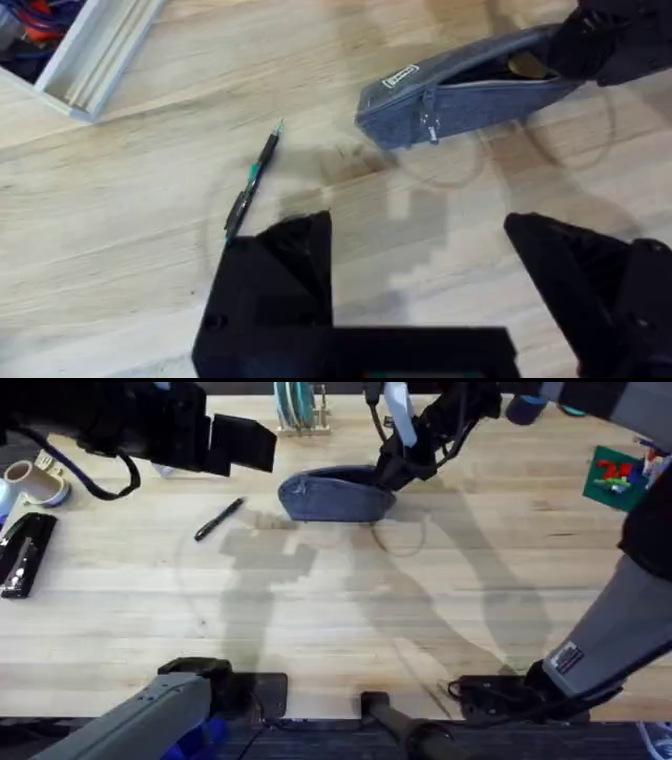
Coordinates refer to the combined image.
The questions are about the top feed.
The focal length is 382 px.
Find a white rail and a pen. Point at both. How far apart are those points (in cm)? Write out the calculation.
White rail: at (95, 52), depth ≈ 41.6 cm
Pen: at (253, 189), depth ≈ 43.2 cm
Offset across the image ≈ 22.4 cm
Depth offset = 43.2 - 41.6 = 1.6 cm
Straight-line distance = sqrt(offset across the image^2 + depth offset^2) = sqrt(22.4^2 + 1.6^2) = 22.5 cm
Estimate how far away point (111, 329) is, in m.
0.429
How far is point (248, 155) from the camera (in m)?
0.437
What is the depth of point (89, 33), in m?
0.402
